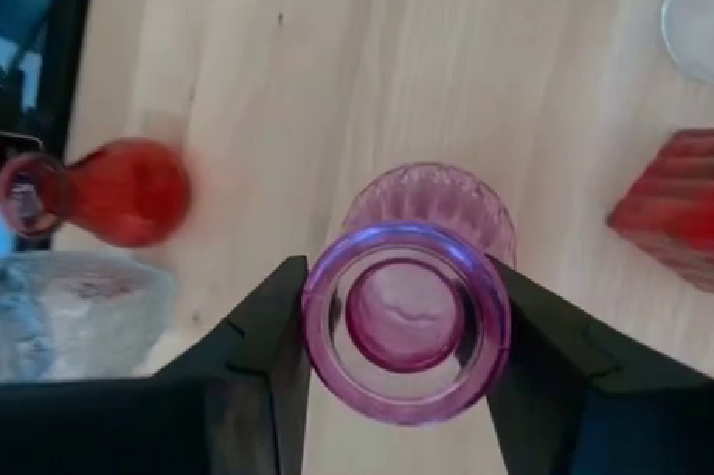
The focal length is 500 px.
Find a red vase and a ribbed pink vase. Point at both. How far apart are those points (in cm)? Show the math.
Red vase: at (120, 193), depth: about 28.2 cm
Ribbed pink vase: at (405, 295), depth: about 8.2 cm
Gap in the image plane: about 13.3 cm
Depth gap = 28.2 - 8.2 = 20.0 cm
Straight-line distance = sqrt(gap in the image plane^2 + depth gap^2) = sqrt(13.3^2 + 20.0^2) = 24.0 cm
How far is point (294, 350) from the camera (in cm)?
7.6
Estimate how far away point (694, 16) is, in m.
0.216
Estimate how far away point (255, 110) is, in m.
0.314
